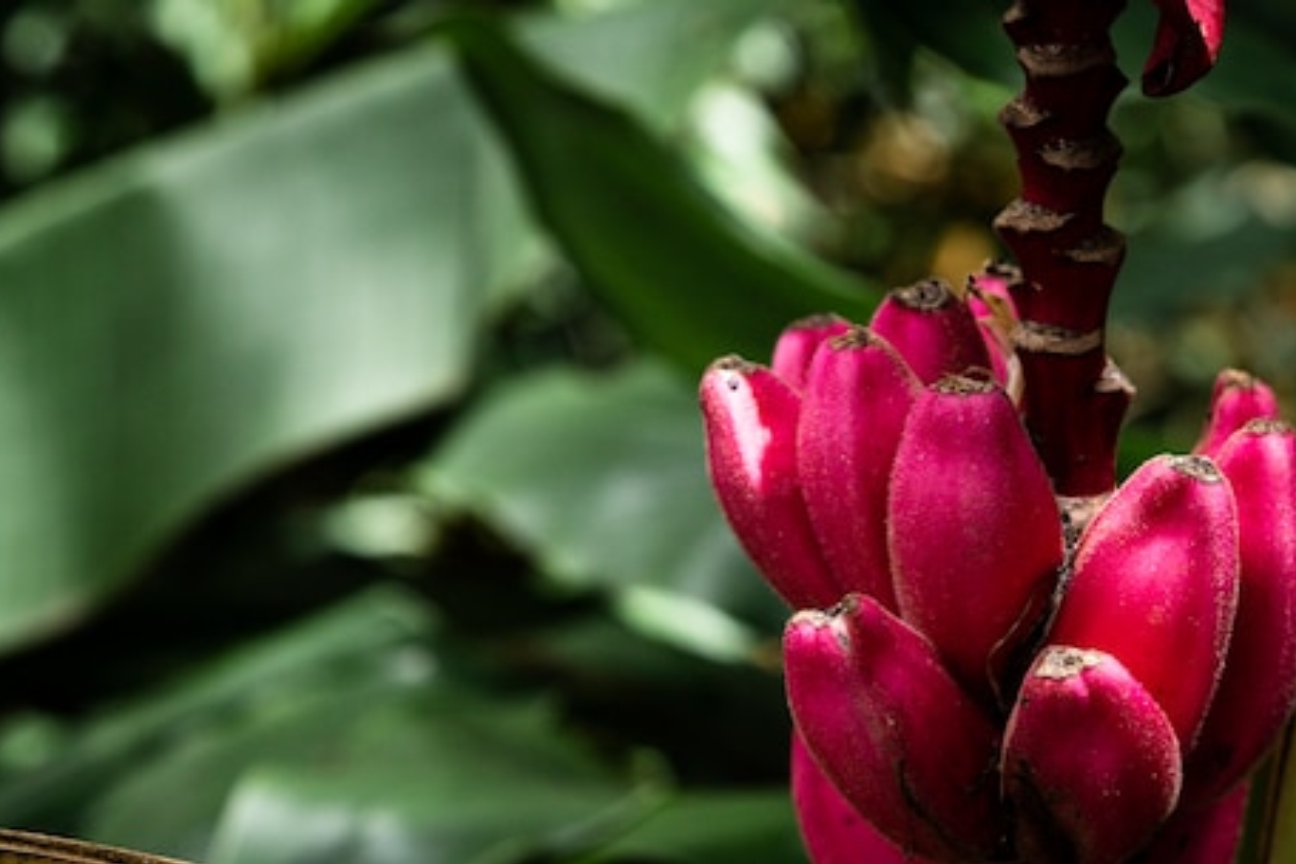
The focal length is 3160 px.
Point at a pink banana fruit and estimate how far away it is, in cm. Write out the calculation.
Pixel: (1263, 606)
Edge pixels: (1223, 791), (1286, 424)
Size in the image = √((1286 - 1223)² + (791 - 424)²) = 372 px
Actual size ≈ 7.5 cm
Distance = focal length · actual size / size in the image = 3160 · 7.5 / 372 = 63.7 cm
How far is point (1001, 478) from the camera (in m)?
0.62
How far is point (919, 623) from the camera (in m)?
0.64
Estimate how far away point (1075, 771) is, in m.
0.61
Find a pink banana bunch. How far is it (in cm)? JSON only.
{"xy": [1004, 632], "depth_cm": 63.0}
